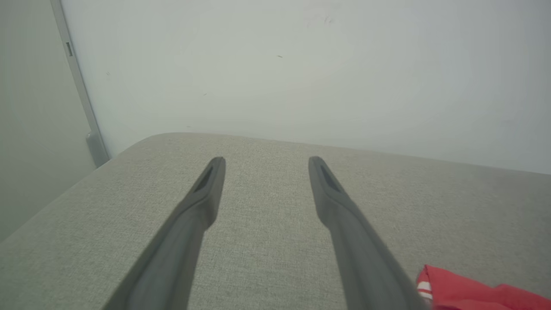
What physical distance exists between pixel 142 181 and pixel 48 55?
22.88 inches

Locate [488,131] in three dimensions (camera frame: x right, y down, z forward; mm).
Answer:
(607, -45, 575)

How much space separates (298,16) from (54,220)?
0.591 meters

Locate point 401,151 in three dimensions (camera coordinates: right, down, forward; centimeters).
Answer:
(38.5, 1.3, 63.6)

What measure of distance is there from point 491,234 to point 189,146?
0.509m

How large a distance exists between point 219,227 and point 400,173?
32.5 centimetres

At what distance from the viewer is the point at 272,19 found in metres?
0.520

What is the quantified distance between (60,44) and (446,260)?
0.993 meters

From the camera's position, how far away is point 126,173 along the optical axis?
34.7 centimetres

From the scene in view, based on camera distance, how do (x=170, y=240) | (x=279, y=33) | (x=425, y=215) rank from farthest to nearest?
1. (x=279, y=33)
2. (x=425, y=215)
3. (x=170, y=240)

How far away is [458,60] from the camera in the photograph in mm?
507

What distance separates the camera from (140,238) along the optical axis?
0.769 ft

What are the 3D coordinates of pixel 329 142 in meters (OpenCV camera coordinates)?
(0.169, -0.014, 0.652)

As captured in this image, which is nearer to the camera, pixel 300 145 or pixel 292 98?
pixel 300 145

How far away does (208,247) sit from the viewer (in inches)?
8.91

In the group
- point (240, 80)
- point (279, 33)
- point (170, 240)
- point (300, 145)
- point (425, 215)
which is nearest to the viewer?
point (170, 240)

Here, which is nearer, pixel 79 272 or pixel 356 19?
pixel 79 272

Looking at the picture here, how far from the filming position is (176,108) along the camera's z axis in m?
0.673

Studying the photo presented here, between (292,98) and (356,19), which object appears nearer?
(356,19)

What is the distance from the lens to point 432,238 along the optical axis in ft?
0.831

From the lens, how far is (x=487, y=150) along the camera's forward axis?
60.2 centimetres

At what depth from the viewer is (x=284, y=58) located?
558 mm

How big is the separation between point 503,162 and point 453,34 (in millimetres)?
440
